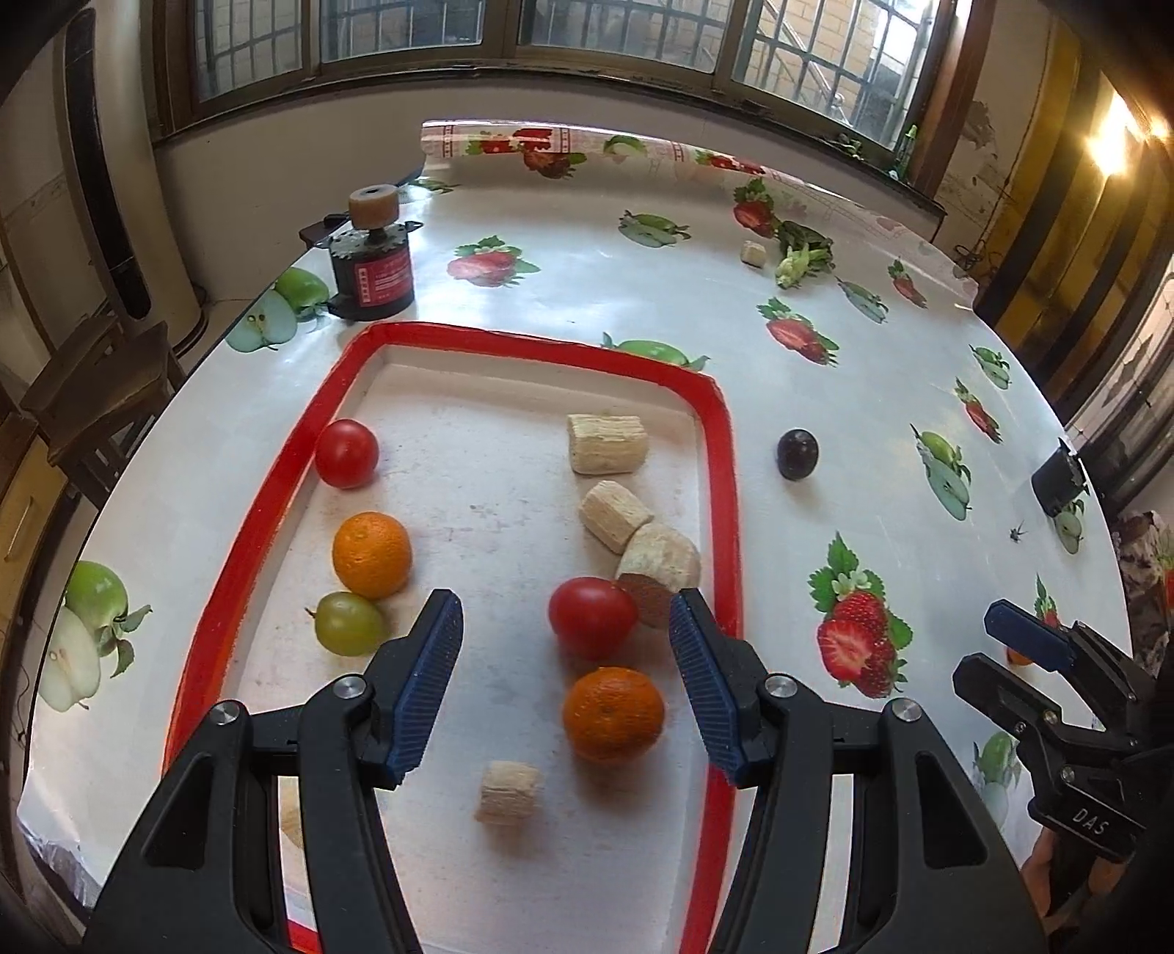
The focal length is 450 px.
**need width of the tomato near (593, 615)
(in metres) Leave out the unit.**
0.033

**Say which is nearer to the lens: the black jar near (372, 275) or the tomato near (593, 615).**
tomato

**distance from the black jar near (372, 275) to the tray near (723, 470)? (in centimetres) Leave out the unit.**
24.9

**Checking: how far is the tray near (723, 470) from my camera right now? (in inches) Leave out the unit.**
8.4

